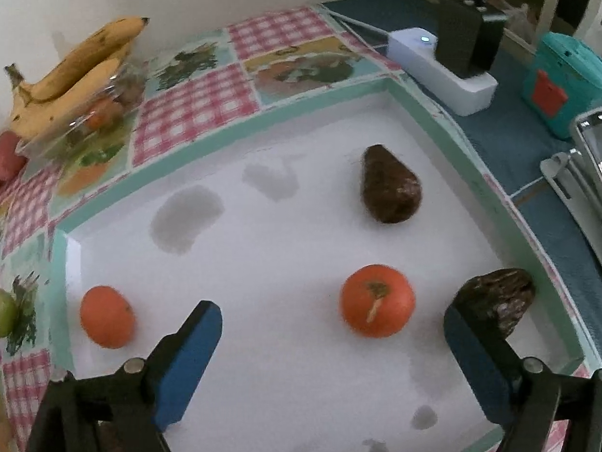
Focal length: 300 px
Input: Using a depth slice that isolates whichever of the orange near (376,297) and the white power strip near (410,47) is nearer, would the slice contain the white power strip near (410,47)?
Output: no
Input: If the photo is cropped starting at the upper edge, would the orange near (376,297) be removed before the white power strip near (410,47)?
Output: no
Input: If the only one of the orange near (376,297) and the white power strip near (410,47) left unmoved is the one nearest the lens, is the white power strip near (410,47) left unmoved?
Output: no
